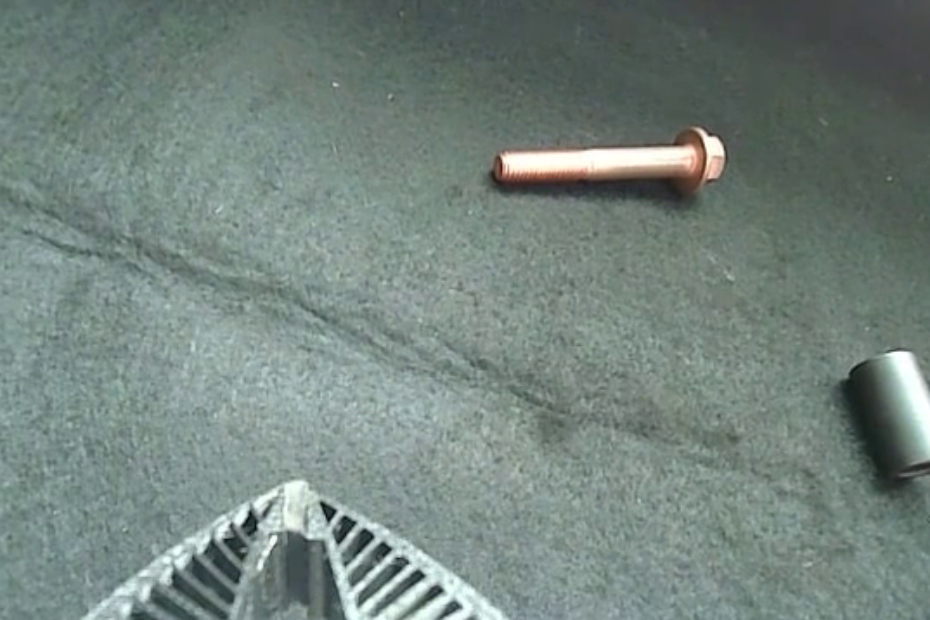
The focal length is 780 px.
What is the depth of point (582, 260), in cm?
22.8
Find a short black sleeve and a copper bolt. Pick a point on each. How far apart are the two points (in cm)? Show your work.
Short black sleeve: pixel (897, 413), depth: about 22.3 cm
Copper bolt: pixel (607, 161), depth: about 23.3 cm
Gap across the image: about 10.8 cm
Depth gap = 23.3 - 22.3 = 1.0 cm
Straight-line distance = sqrt(gap across the image^2 + depth gap^2) = sqrt(10.8^2 + 1.0^2) = 10.8 cm
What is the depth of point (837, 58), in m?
0.299
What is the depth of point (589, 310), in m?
0.221
